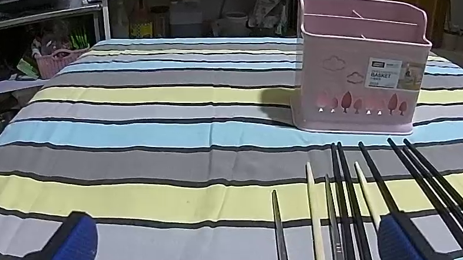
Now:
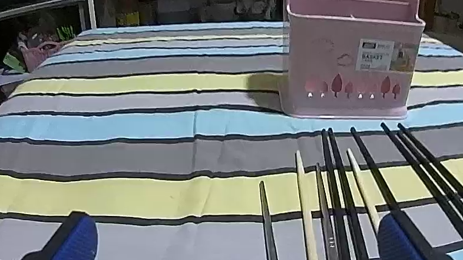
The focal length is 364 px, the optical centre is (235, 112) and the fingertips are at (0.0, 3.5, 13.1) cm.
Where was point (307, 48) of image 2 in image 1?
[319, 65]
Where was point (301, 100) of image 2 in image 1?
[312, 114]
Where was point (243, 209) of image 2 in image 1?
[256, 215]
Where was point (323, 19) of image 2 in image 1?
[335, 38]
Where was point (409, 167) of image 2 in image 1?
[413, 180]
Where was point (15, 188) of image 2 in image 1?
[36, 190]
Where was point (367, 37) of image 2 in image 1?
[377, 57]
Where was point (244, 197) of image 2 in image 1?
[257, 204]
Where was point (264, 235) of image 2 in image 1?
[276, 239]
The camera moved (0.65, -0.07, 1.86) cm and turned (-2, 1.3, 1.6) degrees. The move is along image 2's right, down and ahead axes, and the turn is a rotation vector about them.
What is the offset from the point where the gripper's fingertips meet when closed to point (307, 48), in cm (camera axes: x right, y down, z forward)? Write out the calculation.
Match in image 1: (319, 65)
Lens distortion: small
With the camera's turn undone = (319, 65) rotated by (2, -1.3, -1.6) degrees = (309, 50)
Disparity in x = 309 - 307 = 2 px, too small to triangulate
Depth by eye ≈ 34.9 cm
Right of the camera ≈ 7.1 cm
Down from the camera ≈ -6.3 cm
From the fingertips = (right, down, depth) - fingertips = (7.1, -6.3, 34.9) - (0.0, 3.5, 13.1) = (7.1, -9.8, 21.8) cm
Between the fingers? no
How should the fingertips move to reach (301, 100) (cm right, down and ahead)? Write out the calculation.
Match in image 1: (312, 114)
Lens distortion: small
With the camera's turn undone = (312, 114) rotated by (2, -1.3, -1.6) degrees = (303, 99)
Disparity in x = 303 - 301 = 2 px, too small to triangulate
Depth by eye ≈ 37.6 cm
Right of the camera = (x - centre x) * depth / focal length = (301 - 235) * 37.6 / 364 = 6.8 cm
Down from the camera = (y - centre y) * depth / focal length = (100 - 112) * 37.6 / 364 = -1.2 cm
From the fingertips = (right, down, depth) - fingertips = (6.8, -1.2, 37.6) - (0.0, 3.5, 13.1) = (6.8, -4.7, 24.5) cm
Between the fingers? no
